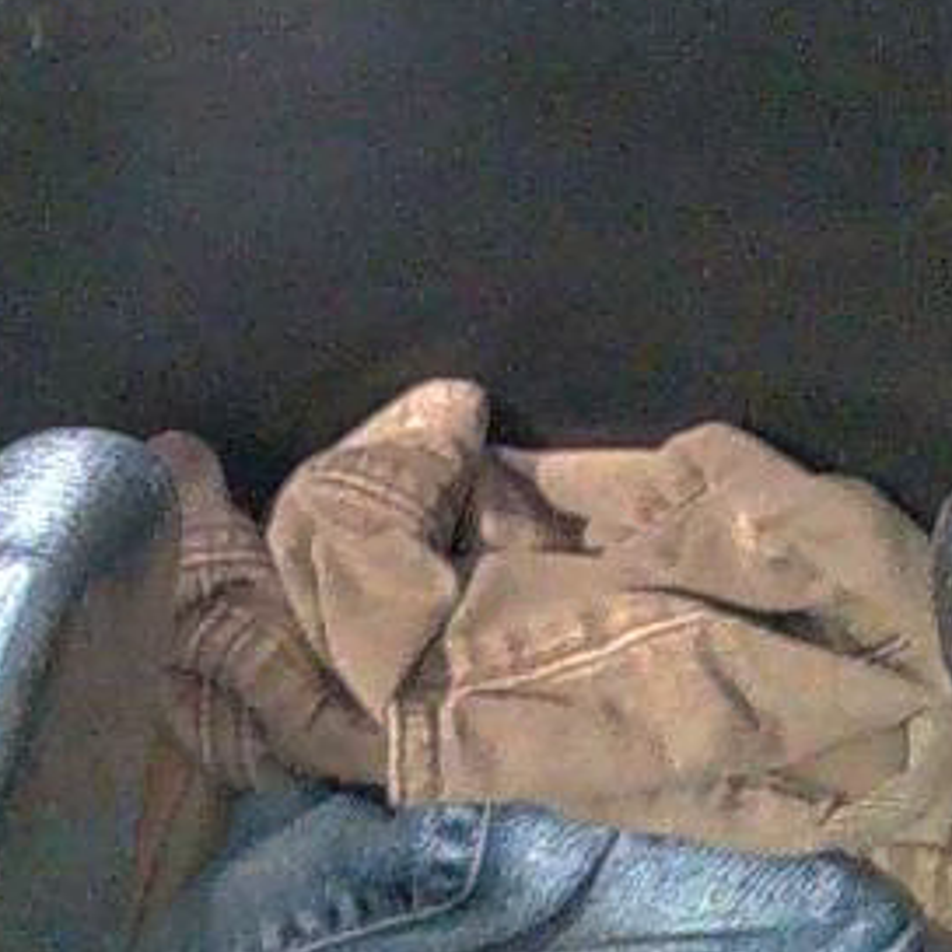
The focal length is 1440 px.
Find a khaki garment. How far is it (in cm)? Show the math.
Location: (677, 642)
Opposite edges: (570, 813), (686, 431)
Apparent span = √((686 - 570)² + (813 - 431)²) = 399 px
Physical span ≈ 8.1 cm
Depth = focal length · physical span / apparent span = 1440 · 8.1 / 399 = 29.2 cm
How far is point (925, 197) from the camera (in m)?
0.23
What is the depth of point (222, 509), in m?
0.31
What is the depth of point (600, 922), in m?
0.26
